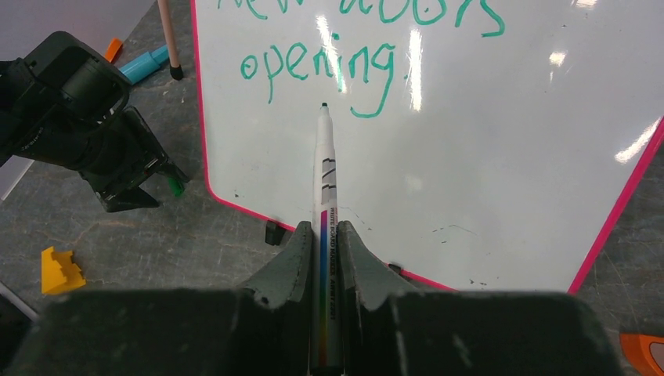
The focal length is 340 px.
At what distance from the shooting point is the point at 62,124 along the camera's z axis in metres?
0.320

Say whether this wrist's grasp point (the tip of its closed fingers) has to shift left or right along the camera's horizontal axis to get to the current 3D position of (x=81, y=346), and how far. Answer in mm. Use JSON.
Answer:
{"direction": "left", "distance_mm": 22}

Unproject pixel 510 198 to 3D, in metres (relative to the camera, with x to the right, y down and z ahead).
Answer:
(0.149, 0.008, 0.278)

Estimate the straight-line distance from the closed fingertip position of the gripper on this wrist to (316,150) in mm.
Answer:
37

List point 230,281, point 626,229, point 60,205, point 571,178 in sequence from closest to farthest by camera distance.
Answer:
point 571,178
point 626,229
point 230,281
point 60,205

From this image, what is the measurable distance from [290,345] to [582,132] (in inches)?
10.48

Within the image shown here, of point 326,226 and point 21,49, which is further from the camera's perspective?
point 21,49

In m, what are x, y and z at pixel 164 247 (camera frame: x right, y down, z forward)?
(-0.231, 0.082, 0.469)

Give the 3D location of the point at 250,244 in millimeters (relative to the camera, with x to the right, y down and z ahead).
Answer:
(-103, 72, 439)

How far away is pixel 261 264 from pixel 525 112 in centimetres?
32.7

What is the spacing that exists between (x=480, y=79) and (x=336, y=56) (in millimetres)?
124

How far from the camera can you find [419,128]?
0.292 metres

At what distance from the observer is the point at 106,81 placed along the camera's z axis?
1.041 ft

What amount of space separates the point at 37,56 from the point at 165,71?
332mm

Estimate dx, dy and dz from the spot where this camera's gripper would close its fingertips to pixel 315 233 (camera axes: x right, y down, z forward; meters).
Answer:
(-0.004, 0.000, -0.020)

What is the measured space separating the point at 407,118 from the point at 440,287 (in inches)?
6.80

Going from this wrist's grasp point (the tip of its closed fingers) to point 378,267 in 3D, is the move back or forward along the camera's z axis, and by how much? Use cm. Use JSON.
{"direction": "back", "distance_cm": 5.6}

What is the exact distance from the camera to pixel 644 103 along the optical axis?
218 mm

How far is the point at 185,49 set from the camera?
620mm

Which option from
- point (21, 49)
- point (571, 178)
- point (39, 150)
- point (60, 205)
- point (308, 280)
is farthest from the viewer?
point (21, 49)

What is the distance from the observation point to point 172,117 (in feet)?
1.845

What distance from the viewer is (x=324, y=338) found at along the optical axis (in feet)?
0.319

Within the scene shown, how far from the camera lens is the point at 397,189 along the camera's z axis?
1.059 feet

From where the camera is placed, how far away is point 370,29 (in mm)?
281

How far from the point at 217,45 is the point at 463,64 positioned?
0.828ft

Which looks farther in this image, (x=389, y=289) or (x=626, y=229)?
(x=626, y=229)

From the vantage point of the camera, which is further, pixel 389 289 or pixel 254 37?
pixel 254 37
